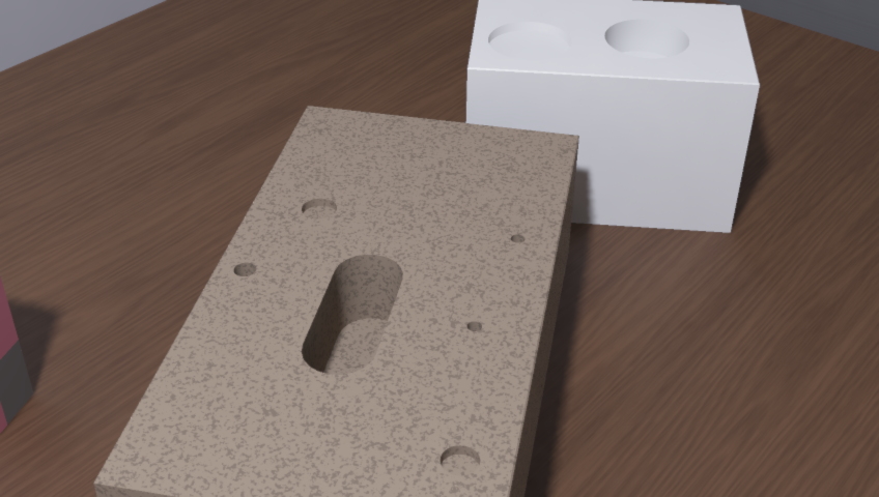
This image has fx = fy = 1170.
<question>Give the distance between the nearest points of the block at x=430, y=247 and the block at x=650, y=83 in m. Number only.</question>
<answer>0.018</answer>
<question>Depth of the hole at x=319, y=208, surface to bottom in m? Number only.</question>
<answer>0.003</answer>
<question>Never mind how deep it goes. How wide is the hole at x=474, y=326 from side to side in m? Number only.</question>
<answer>0.005</answer>
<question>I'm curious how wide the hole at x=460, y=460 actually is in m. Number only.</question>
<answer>0.011</answer>
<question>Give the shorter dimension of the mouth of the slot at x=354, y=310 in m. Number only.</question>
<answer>0.023</answer>
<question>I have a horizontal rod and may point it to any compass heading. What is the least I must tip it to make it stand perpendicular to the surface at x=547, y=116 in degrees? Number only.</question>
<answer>0</answer>
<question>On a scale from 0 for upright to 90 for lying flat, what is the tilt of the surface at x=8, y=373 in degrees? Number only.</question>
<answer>0</answer>
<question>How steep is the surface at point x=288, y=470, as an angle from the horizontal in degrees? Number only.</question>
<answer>0</answer>
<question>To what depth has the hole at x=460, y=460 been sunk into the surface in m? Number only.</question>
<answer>0.004</answer>
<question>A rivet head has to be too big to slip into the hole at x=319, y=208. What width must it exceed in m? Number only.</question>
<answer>0.012</answer>
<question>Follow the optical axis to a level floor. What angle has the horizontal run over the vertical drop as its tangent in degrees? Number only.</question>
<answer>53</answer>
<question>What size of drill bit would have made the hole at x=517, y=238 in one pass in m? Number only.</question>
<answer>0.005</answer>
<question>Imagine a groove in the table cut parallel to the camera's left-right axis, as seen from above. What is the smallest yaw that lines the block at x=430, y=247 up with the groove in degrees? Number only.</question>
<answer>79</answer>
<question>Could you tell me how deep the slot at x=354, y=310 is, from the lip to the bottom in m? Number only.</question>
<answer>0.028</answer>
